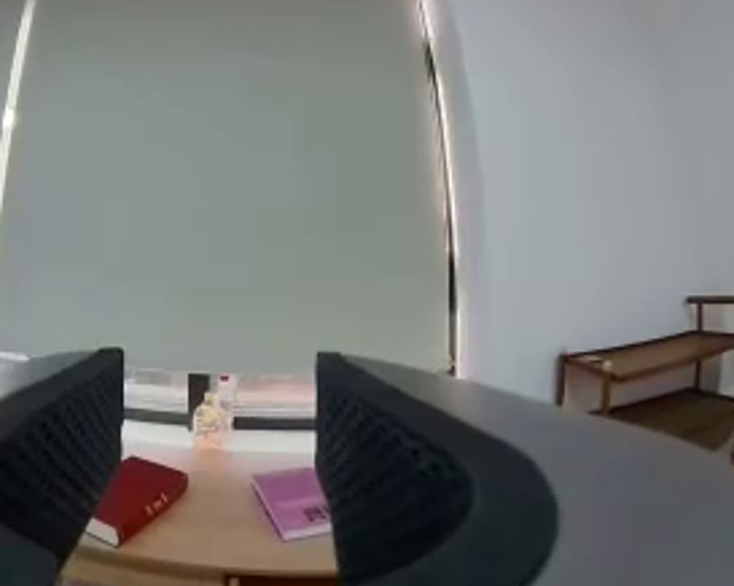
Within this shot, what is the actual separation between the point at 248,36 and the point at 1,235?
1.28 meters

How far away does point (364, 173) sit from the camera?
1.46 meters

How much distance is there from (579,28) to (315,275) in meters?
1.42

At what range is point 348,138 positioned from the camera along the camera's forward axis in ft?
4.71

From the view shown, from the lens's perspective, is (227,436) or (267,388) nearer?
(227,436)

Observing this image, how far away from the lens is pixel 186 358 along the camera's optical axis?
1371mm

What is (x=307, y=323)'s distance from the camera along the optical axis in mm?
1465

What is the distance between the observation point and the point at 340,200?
1450 mm

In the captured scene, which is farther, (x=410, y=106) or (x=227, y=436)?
(x=410, y=106)

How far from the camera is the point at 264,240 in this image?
1.40 m

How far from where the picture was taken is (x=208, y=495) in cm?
97.1

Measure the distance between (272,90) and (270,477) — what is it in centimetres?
125.7

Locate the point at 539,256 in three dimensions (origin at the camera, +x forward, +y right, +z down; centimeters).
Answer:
(142.4, 57.4, -9.8)

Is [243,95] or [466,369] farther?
[466,369]

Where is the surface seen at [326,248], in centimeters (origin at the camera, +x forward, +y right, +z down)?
(145.4, -13.7, -15.2)

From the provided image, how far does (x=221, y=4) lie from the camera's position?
125.2 cm

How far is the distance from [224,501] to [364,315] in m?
0.77
